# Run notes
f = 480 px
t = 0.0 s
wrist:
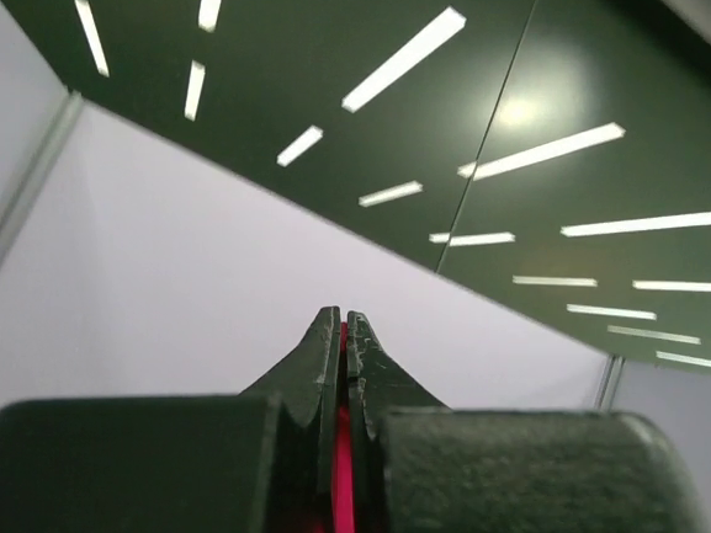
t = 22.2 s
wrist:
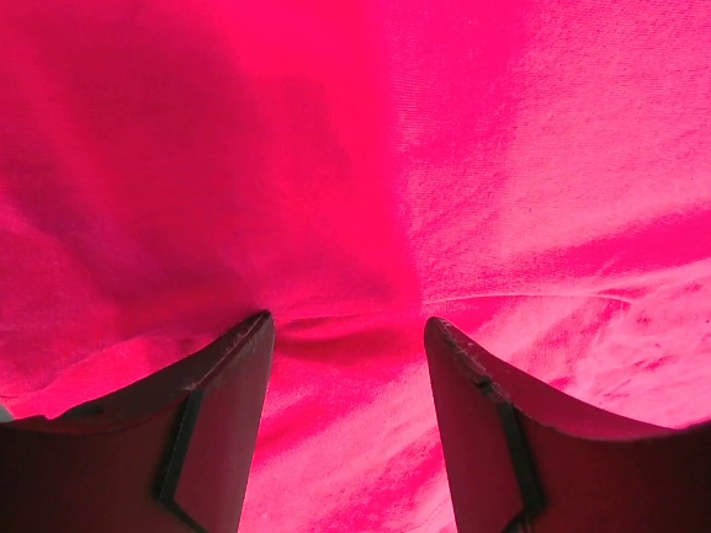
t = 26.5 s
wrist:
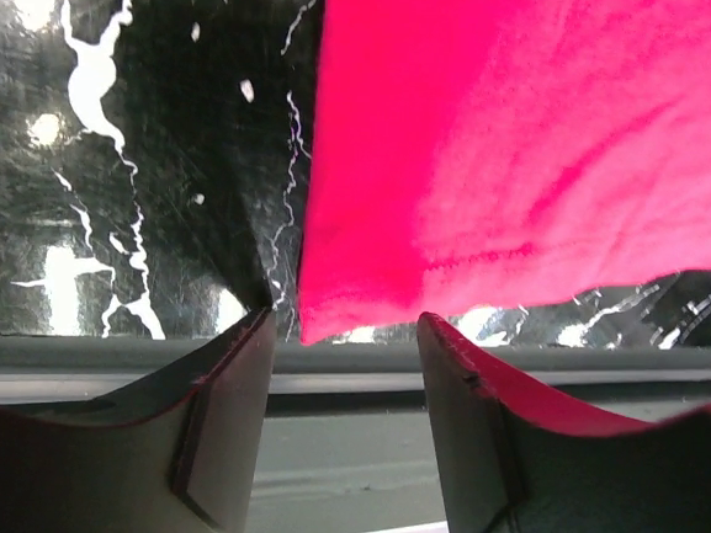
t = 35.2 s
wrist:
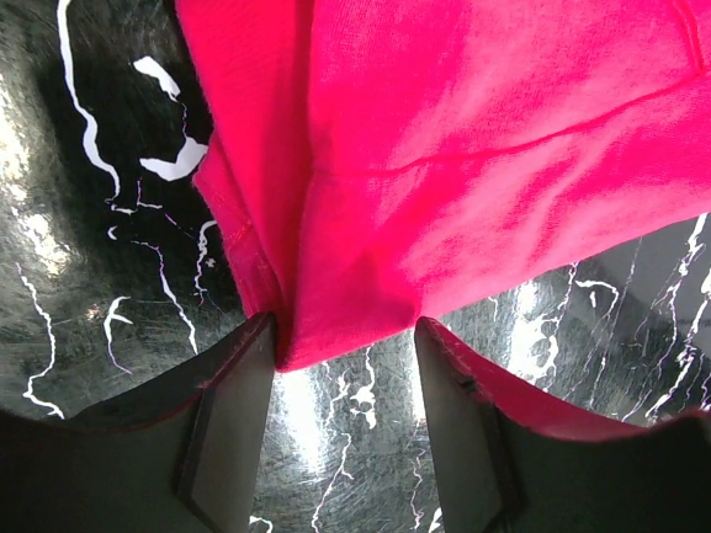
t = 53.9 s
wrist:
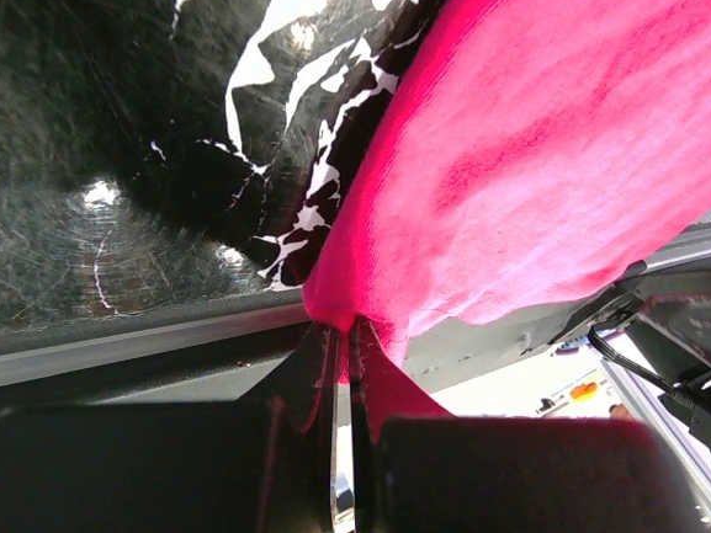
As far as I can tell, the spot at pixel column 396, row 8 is 7.7 centimetres from the camera.
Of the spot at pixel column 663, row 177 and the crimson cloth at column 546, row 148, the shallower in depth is the crimson cloth at column 546, row 148.
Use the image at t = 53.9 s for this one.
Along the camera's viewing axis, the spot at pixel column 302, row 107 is 8.5 centimetres out.
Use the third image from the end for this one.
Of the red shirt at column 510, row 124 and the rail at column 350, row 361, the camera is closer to the red shirt.
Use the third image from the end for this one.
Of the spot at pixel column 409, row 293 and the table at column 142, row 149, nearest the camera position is the table at column 142, row 149.
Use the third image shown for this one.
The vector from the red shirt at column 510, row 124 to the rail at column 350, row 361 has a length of 9.9 centimetres.
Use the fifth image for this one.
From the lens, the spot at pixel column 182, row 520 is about 2.9 centimetres away.
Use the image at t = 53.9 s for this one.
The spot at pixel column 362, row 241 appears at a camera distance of 12.0 centimetres.
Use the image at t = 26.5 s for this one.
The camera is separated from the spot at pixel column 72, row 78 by 9.4 centimetres.
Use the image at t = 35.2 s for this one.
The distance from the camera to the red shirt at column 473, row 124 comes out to 13.3 centimetres.
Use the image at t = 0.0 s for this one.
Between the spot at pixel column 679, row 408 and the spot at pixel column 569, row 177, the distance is 61.0 centimetres.
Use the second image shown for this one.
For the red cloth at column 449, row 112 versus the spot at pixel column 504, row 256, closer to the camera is the red cloth at column 449, row 112.
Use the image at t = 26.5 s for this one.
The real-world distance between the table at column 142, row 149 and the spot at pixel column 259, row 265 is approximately 4.5 centimetres.
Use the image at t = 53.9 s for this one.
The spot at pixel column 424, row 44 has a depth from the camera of 8.4 centimetres.
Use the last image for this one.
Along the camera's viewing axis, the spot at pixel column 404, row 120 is 9.3 centimetres out.
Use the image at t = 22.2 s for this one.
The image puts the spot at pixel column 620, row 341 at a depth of 21.1 centimetres.
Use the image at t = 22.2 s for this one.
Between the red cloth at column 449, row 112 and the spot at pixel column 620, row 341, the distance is 14.1 centimetres.
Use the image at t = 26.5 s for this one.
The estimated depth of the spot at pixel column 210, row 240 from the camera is 12.8 centimetres.
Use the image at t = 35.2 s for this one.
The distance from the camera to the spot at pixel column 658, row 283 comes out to 25.0 centimetres.
